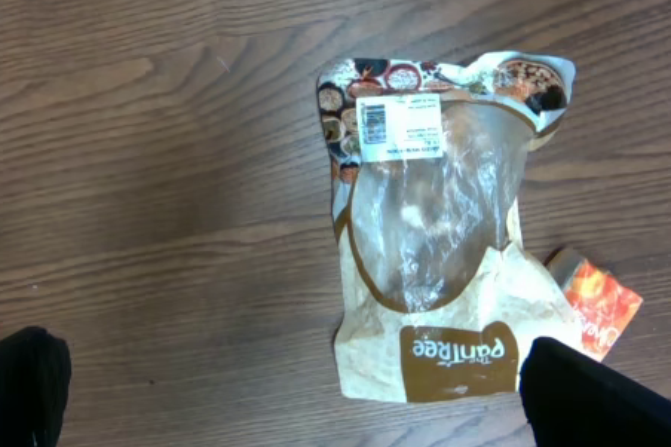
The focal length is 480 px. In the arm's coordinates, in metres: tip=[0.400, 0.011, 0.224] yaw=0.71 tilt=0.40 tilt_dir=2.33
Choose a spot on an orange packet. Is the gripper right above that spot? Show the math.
Orange packet: at (606, 303)
Going straight down, the gripper lands at: (295, 218)
Gap right in the picture ≈ 0.193 m
Gap up in the picture ≈ -0.047 m
Picture right, in the arm's axes = (cos(yaw), sin(yaw)) = (cos(0.71), sin(0.71)) = (0.758, 0.652)
Picture up, in the arm's axes = (-sin(yaw), cos(yaw)) = (-0.652, 0.758)
Move = gap right · picture right + gap up · picture up = 0.193 · (0.758, 0.652) + (-0.047) · (-0.652, 0.758) = (0.177, 0.090) m
New position = tip + move = (0.400, 0.011) + (0.177, 0.090) = (0.577, 0.101) m
Length of the move = √(0.177² + 0.090²) = 0.199 m
Lined up (within 0.02 m)? 0.199 ≥ 0.02, so no
